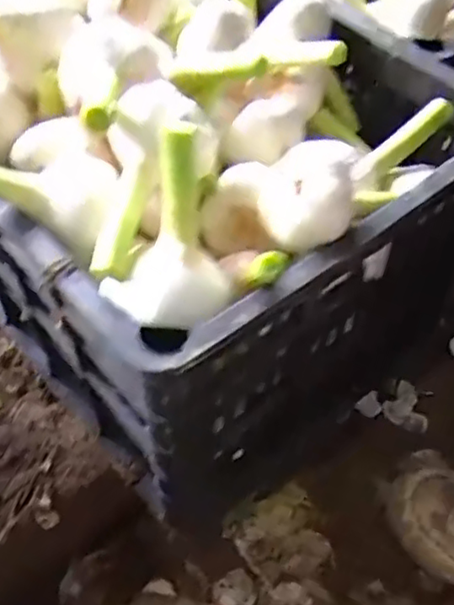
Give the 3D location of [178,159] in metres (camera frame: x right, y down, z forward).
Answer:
(-0.023, -0.067, 0.319)

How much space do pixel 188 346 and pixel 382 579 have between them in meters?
0.37

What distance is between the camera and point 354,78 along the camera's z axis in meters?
0.53

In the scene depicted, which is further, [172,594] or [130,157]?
[172,594]

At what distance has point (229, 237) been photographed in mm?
390

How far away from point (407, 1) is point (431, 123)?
0.29m

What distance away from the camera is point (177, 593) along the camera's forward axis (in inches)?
21.24

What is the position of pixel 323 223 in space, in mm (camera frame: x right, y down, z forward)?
(48, -39, 330)

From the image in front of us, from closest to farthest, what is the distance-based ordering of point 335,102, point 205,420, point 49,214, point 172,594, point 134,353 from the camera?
1. point 134,353
2. point 49,214
3. point 205,420
4. point 335,102
5. point 172,594

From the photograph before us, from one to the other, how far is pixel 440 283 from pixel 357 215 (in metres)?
0.44

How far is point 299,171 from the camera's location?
339 millimetres

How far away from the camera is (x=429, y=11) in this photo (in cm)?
64.4

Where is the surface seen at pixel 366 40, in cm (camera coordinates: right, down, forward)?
(9.9, -18.4, 47.4)

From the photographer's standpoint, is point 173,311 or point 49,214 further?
point 49,214

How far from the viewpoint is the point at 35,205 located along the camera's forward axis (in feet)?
1.14

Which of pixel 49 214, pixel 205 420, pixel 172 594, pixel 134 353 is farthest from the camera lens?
pixel 172 594

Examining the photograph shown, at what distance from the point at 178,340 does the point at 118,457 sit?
0.23 meters

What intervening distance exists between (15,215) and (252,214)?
128mm

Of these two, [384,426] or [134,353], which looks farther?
[384,426]

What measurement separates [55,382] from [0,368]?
51mm

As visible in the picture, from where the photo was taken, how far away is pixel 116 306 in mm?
323

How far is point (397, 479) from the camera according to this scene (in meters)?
0.61

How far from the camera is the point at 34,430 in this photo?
52.3 centimetres
